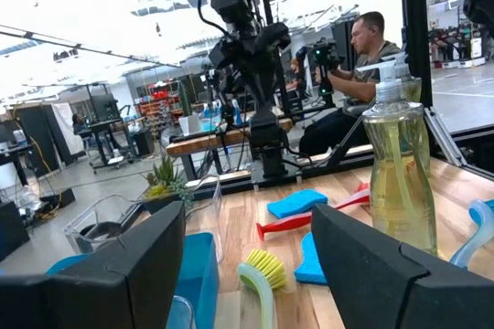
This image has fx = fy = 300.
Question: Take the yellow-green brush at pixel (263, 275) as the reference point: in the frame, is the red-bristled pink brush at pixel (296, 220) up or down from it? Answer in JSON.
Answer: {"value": "up"}

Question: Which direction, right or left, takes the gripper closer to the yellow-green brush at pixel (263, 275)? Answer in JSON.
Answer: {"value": "right"}

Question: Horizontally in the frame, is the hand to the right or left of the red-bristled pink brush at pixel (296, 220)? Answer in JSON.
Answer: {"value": "left"}

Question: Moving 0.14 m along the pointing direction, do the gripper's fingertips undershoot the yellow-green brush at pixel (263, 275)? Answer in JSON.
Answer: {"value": true}

